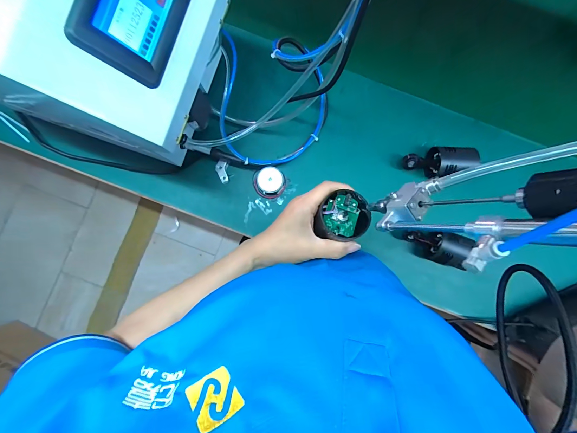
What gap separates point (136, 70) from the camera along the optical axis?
26.3 cm

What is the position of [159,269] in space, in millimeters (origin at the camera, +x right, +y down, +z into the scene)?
(-573, 233, 1217)

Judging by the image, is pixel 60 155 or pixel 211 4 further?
pixel 60 155

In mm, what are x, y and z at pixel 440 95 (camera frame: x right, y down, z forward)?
(388, -309, 700)

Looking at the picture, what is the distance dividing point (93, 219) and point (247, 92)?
3.553 ft

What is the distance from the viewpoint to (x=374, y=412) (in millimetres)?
138

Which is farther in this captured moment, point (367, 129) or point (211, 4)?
point (367, 129)

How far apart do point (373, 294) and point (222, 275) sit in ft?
0.543

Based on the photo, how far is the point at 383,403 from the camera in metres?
0.141

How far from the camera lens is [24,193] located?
118.1cm

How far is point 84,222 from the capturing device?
121.0cm

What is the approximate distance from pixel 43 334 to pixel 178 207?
1235 millimetres

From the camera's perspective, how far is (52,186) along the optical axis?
117.1 centimetres

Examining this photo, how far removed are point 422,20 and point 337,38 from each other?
48.7cm

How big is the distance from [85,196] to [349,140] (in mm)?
1204

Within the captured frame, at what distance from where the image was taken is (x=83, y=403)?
0.148m

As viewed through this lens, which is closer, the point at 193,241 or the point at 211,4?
the point at 211,4

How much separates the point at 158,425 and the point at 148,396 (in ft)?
0.067

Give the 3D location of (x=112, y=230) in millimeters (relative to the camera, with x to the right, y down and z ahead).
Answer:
(-811, 66, 1265)

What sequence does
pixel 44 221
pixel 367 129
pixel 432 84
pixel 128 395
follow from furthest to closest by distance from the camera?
pixel 44 221
pixel 432 84
pixel 367 129
pixel 128 395

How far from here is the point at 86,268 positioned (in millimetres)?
1208

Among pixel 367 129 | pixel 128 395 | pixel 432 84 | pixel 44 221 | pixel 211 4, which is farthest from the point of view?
pixel 44 221

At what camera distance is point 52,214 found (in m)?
1.181
